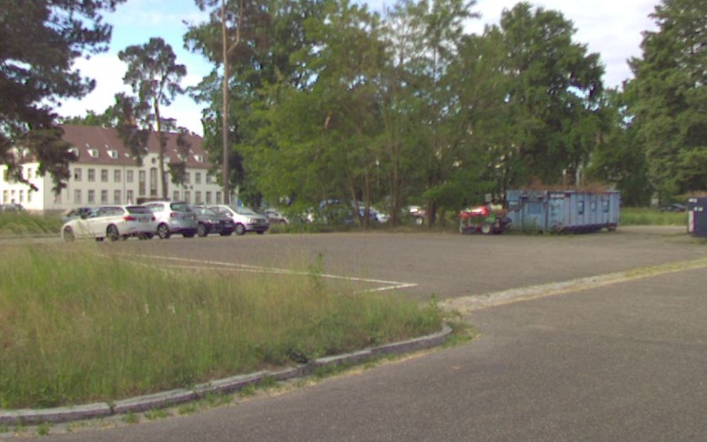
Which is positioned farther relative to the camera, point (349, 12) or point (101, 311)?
point (349, 12)

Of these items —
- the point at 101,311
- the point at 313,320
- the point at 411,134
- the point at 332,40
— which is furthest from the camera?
the point at 332,40

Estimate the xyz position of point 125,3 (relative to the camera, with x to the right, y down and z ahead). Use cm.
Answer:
(-662, -614, 2468)

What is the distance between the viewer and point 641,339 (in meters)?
9.96

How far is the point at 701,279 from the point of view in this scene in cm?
1701

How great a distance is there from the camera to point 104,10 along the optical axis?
24817mm

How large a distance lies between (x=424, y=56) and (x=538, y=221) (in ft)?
26.5

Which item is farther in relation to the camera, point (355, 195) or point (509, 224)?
point (355, 195)

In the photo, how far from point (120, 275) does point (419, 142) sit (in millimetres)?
26254

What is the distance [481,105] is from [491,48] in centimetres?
254

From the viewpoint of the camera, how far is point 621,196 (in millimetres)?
40572

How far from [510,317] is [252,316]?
12.8 ft

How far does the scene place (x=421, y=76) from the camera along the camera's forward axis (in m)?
39.1

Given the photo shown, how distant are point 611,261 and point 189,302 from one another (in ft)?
50.0

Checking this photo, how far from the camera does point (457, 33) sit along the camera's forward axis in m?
36.3

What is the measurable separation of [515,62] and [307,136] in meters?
9.46

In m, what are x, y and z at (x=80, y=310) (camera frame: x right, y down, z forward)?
(-2.64, 0.84, 8.27)

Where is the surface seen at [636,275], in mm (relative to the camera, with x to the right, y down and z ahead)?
(5835, 1081, 18992)

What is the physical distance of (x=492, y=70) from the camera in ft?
121

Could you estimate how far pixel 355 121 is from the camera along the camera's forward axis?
127ft

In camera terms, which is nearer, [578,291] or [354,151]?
[578,291]

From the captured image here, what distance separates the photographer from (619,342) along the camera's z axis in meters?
9.70

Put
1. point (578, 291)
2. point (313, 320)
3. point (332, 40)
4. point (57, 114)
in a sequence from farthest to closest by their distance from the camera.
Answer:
point (332, 40), point (57, 114), point (578, 291), point (313, 320)
